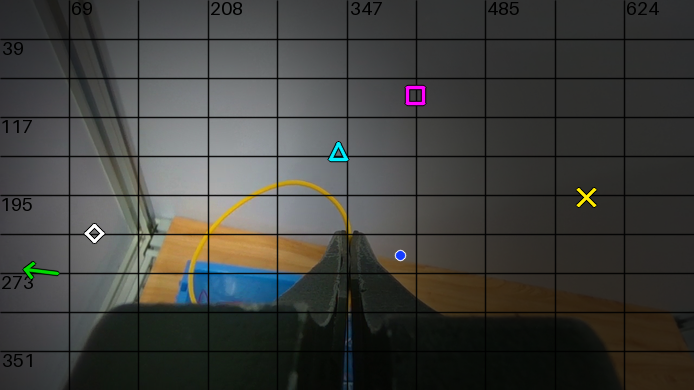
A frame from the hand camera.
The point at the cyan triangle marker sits 17.7 in from the camera.
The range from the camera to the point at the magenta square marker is 14.8 in.
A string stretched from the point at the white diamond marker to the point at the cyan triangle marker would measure 13.6 in.
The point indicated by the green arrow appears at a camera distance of 13.6 in.
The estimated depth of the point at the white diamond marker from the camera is 18.3 in.
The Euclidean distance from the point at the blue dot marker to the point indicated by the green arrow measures 20.8 in.
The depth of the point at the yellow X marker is 19.6 in.
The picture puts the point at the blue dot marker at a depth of 26.3 in.
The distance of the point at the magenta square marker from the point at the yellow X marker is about 12.3 in.
